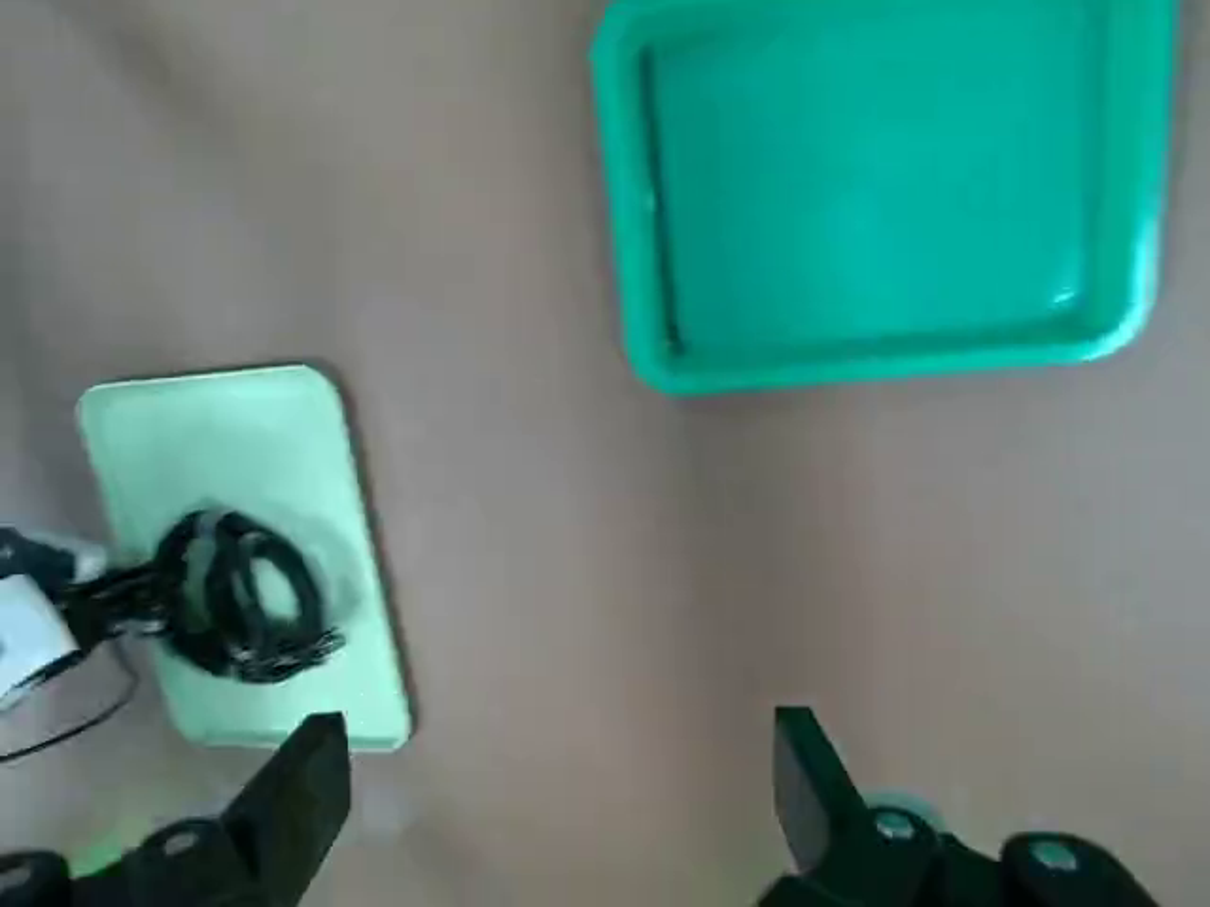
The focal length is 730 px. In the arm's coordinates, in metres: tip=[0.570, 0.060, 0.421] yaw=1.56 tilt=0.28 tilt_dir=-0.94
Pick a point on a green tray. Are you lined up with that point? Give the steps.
Green tray: at (863, 188)
Spot straight below the gripper: (719, 382)
Gap right in the image ≈ 0.090 m
Gap up in the image ≈ 0.131 m
Image right, in the arm's axes = (cos(yaw), sin(yaw)) = (cos(1.56), sin(1.56)) = (0.011, 1.000)
Image up, in the arm's axes = (-sin(yaw), cos(yaw)) = (-1.000, 0.011)
Move = gap right * image right + gap up * image up = 0.090 * (0.011, 1.000) + 0.131 * (-1.000, 0.011) = (-0.130, 0.091) m
New position = tip + move = (0.570, 0.060) + (-0.130, 0.091) = (0.440, 0.151) m
Distance to move = sqrt((-0.130)^2 + 0.091^2) = 0.159 m
Lined up (within 0.02 m)? 0.159 >= 0.02, so no
